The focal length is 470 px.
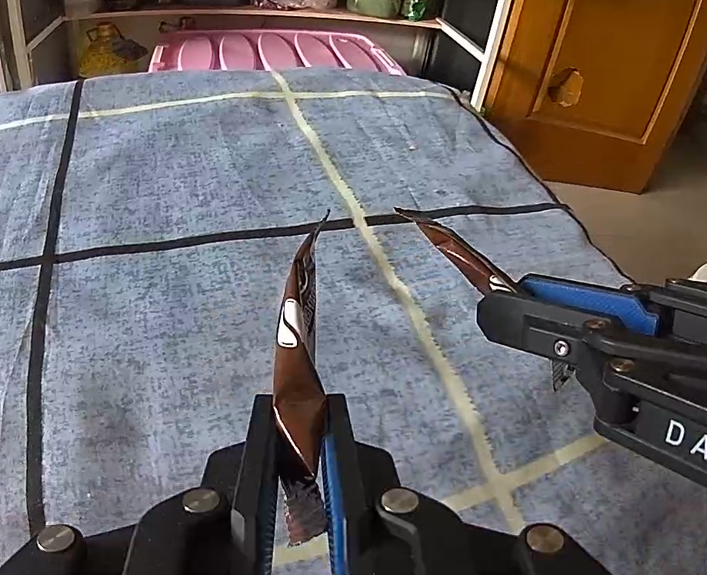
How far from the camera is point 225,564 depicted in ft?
0.208

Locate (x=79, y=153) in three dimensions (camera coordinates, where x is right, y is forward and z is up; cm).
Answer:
(-17.6, 26.2, 8.8)

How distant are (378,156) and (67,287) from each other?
0.210 metres

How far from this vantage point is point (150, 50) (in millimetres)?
1027

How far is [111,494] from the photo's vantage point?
13.5cm

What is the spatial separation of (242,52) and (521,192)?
32.15 inches

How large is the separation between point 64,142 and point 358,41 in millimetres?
982

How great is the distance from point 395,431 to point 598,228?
1.340 meters

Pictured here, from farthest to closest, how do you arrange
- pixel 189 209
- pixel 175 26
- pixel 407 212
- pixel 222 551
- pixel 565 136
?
pixel 565 136 → pixel 175 26 → pixel 407 212 → pixel 189 209 → pixel 222 551

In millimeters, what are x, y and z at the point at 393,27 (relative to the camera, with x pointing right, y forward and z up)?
(127, 1176, 721)

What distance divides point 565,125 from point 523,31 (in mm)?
333

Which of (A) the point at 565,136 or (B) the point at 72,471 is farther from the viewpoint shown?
(A) the point at 565,136

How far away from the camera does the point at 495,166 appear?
0.323m

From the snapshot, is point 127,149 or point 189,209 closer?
point 189,209

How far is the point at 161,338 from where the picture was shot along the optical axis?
181mm

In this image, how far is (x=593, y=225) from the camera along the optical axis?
1279mm

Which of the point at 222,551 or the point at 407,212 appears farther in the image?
the point at 407,212

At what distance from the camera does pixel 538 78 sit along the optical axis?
44.29 inches

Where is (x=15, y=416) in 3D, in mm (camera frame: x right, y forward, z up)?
(-128, 142, -51)

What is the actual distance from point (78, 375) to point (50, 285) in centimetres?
5.5

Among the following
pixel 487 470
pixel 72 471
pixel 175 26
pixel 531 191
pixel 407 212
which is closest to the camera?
pixel 72 471

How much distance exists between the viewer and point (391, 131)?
0.335 metres

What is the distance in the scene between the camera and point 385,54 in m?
1.010
